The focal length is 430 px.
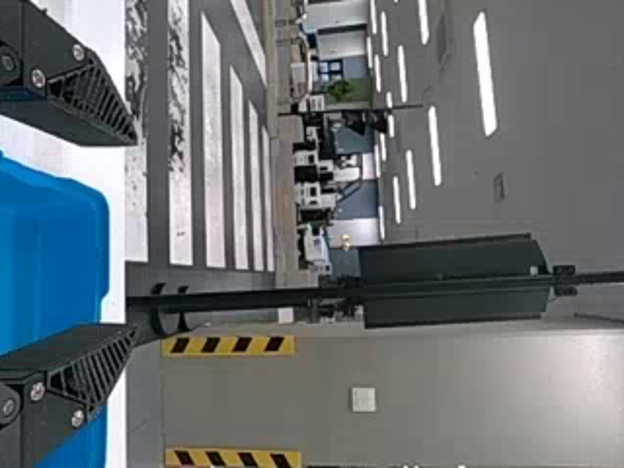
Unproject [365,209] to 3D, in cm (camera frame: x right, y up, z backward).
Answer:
(102.0, 47.6, -834.0)

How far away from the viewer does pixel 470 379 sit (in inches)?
91.15

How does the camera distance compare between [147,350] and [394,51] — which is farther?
[394,51]

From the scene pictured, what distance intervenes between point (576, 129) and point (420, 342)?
1.859 m

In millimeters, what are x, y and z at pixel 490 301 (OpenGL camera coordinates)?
(700, -266, -1725)

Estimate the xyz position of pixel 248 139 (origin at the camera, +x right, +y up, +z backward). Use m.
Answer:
(-0.805, 1.189, -5.272)

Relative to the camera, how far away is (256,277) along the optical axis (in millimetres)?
5320

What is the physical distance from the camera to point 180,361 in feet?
7.999

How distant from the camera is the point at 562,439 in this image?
88.91 inches

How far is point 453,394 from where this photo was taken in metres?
2.316

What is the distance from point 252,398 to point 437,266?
1.336 metres

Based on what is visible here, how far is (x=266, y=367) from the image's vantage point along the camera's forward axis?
2.400 m

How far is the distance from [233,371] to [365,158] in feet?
21.452

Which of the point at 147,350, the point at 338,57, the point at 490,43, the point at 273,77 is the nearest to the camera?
the point at 147,350

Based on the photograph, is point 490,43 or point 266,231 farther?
point 266,231

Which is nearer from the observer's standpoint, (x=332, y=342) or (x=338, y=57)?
(x=332, y=342)

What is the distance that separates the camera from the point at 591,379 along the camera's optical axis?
7.433ft

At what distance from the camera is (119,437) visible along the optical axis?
1.999ft

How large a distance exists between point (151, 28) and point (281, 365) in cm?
219.2

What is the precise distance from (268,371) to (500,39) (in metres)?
3.714

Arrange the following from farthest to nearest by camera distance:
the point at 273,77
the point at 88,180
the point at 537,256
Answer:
the point at 273,77
the point at 537,256
the point at 88,180

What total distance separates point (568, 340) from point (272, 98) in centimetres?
569.1

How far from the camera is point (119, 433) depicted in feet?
2.001
